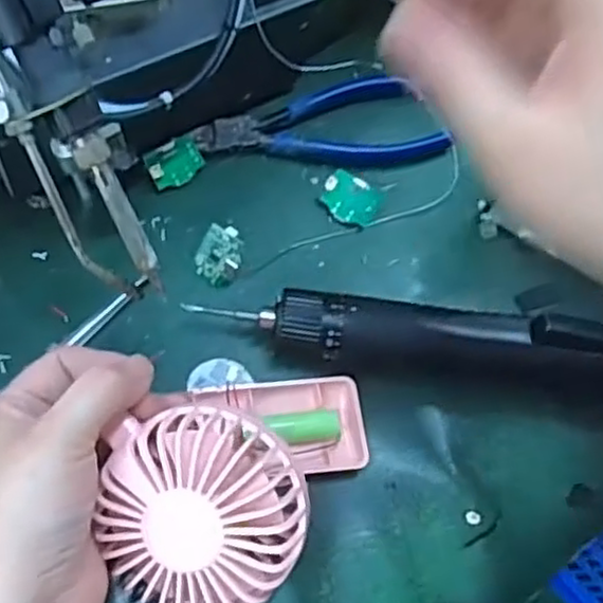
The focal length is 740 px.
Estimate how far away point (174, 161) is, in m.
0.408
